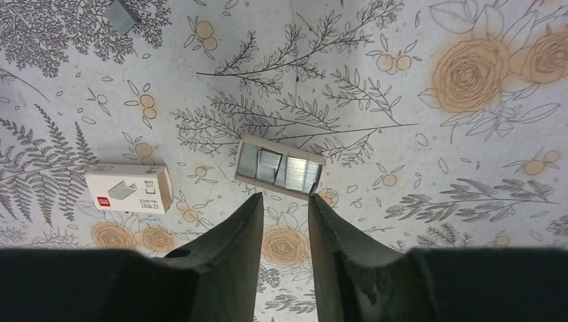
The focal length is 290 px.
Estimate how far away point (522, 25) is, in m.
0.150
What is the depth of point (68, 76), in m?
0.186
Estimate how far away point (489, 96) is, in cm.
16.7
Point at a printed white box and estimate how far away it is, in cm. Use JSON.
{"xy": [128, 188], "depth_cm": 20.1}
